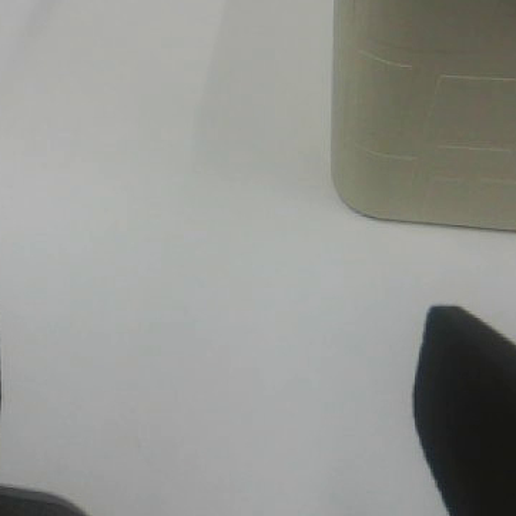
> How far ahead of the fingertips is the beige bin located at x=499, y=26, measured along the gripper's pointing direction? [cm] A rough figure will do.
19
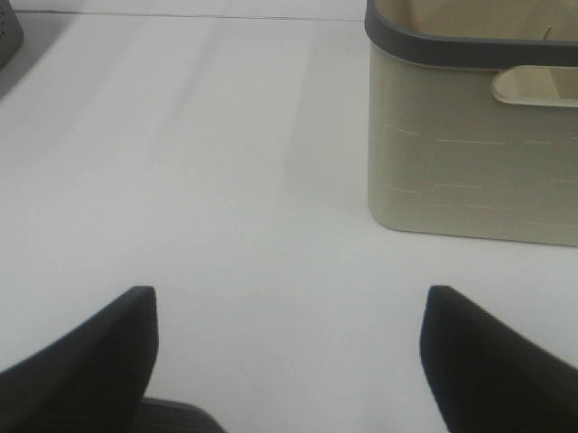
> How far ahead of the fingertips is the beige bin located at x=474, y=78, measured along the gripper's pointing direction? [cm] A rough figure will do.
18
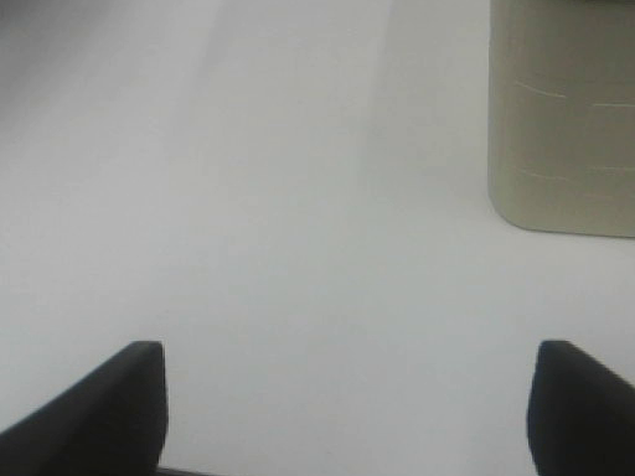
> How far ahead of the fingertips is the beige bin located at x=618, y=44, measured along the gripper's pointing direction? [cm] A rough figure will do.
17
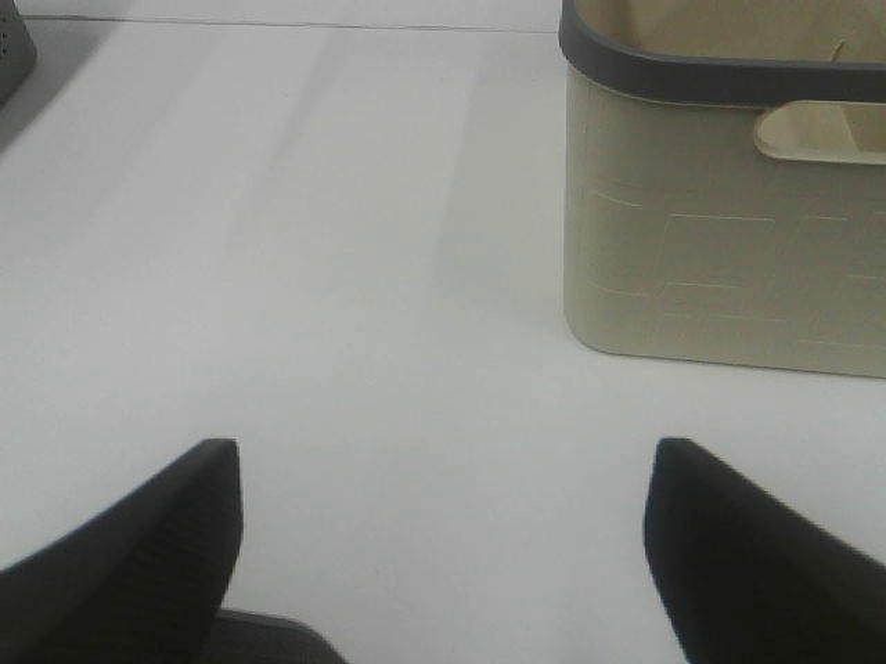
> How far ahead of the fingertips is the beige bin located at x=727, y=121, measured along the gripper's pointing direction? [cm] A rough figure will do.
18
